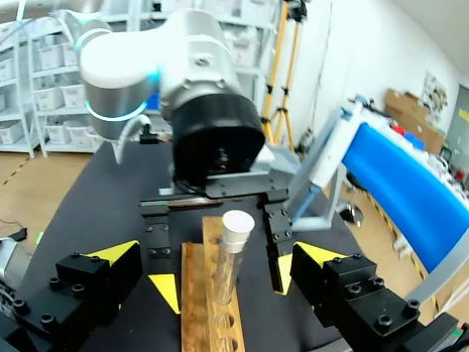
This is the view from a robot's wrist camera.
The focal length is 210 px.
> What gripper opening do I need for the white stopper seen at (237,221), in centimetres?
1.9 cm
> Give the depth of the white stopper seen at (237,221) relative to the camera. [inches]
5.9 in
